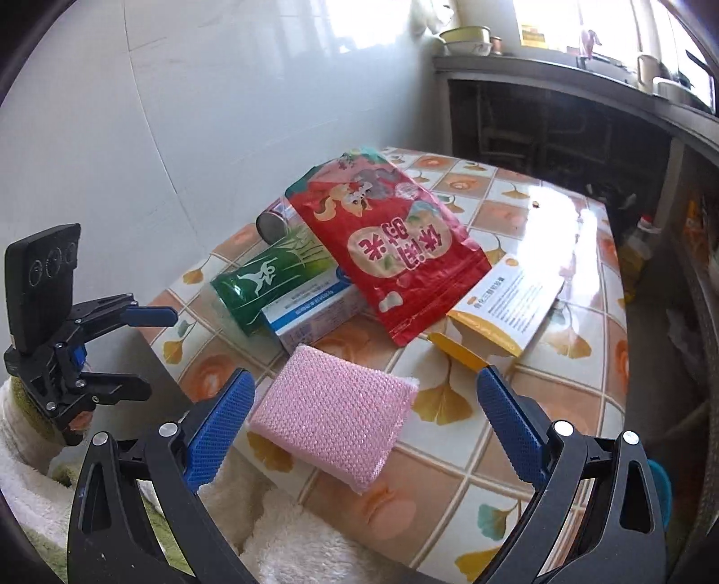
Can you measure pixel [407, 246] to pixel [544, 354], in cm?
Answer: 16.4 centimeters
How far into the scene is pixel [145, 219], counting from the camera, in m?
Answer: 0.332 meters
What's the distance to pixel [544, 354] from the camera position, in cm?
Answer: 20.7 centimeters
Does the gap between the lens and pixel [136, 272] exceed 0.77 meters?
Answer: No
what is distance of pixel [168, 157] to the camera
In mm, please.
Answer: 326 millimeters
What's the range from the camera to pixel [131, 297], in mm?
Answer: 200 millimeters
